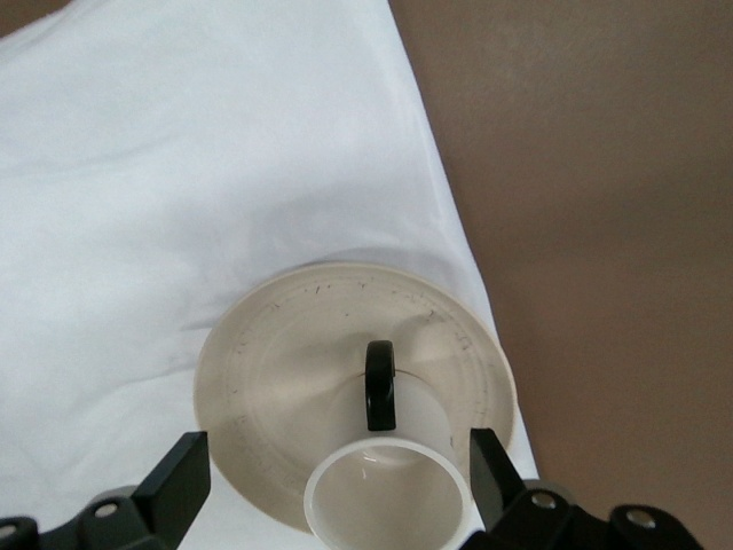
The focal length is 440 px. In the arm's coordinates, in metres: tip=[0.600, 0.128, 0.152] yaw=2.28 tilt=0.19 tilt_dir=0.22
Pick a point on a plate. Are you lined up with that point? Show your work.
Plate: at (288, 345)
Where the gripper would land: (370, 303)
Error right in the image ≈ -0.060 m
Error up in the image ≈ -0.034 m
Image right, in the arm's axes = (cos(yaw), sin(yaw)) = (cos(2.28), sin(2.28)) = (-0.651, 0.759)
Image up, in the arm's axes = (-sin(yaw), cos(yaw)) = (-0.759, -0.651)
Move = error right × image right + error up × image up = -0.060 × (-0.651, 0.759) + (-0.034) × (-0.759, -0.651) = (0.065, -0.023) m
Goal = tip + move = (0.600, 0.128) + (0.065, -0.023) = (0.665, 0.105) m
Length of the move = √(0.065² + (-0.023)²) = 0.069 m
Lined up (within 0.02 m)? 0.069 ≥ 0.02, so no
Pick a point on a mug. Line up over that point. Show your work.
Mug: at (388, 487)
Where the gripper would land: (370, 303)
Error right in the image ≈ 0.013 m
Error up in the image ≈ -0.138 m
Image right, in the arm's axes = (cos(yaw), sin(yaw)) = (cos(2.28), sin(2.28)) = (-0.651, 0.759)
Image up, in the arm's axes = (-sin(yaw), cos(yaw)) = (-0.759, -0.651)
Move = error right × image right + error up × image up = 0.013 × (-0.651, 0.759) + (-0.138) × (-0.759, -0.651) = (0.096, 0.100) m
Goal = tip + move = (0.600, 0.128) + (0.096, 0.100) = (0.696, 0.228) m
Length of the move = √(0.096² + 0.100²) = 0.139 m
Lined up already (within 0.02 m)? 0.139 ≥ 0.02, so no
